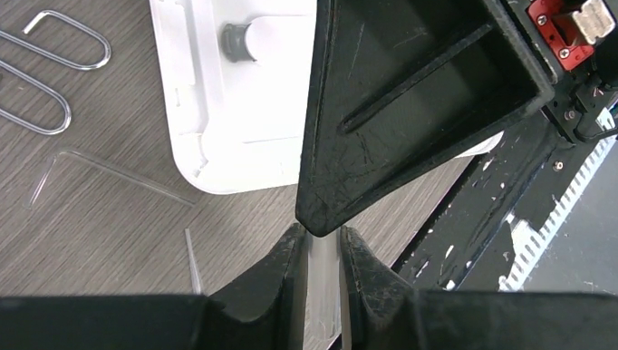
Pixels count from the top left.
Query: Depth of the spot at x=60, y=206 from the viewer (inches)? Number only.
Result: 10.5
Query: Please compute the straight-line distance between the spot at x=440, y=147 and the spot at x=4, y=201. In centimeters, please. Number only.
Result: 27.5
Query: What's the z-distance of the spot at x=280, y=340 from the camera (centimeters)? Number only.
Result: 7.1
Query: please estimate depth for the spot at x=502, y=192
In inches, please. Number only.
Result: 15.1
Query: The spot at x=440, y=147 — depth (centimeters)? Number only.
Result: 10.8
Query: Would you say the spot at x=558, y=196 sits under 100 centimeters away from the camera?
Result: yes
